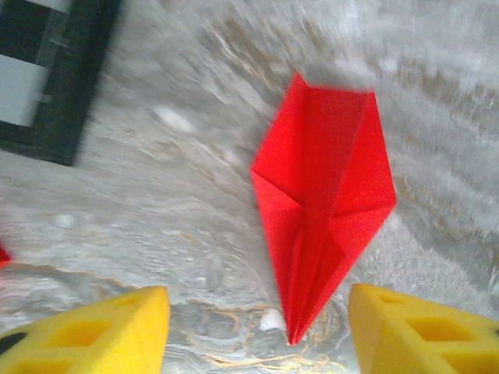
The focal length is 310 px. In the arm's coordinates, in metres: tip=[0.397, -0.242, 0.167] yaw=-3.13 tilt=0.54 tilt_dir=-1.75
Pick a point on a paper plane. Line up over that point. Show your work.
Paper plane: at (327, 187)
Where the gripper would land: (236, 247)
Offset right in the picture ≈ 0.063 m
Offset up in the picture ≈ 0.045 m
Picture right, in the arm's axes = (cos(yaw), sin(yaw)) = (cos(-3.13), sin(-3.13)) = (-1.000, -0.012)
Picture up, in the arm's axes = (-sin(yaw), cos(yaw)) = (0.012, -1.000)
Move = offset right × picture right + offset up × picture up = 0.063 × (-1.000, -0.012) + 0.045 × (0.012, -1.000) = (-0.062, -0.046) m
New position = tip + move = (0.397, -0.242) + (-0.062, -0.046) = (0.335, -0.288) m
Distance to move = √((-0.062)² + (-0.046)²) = 0.077 m
Lined up before moving (within 0.02 m)? 0.077 ≥ 0.02, so no
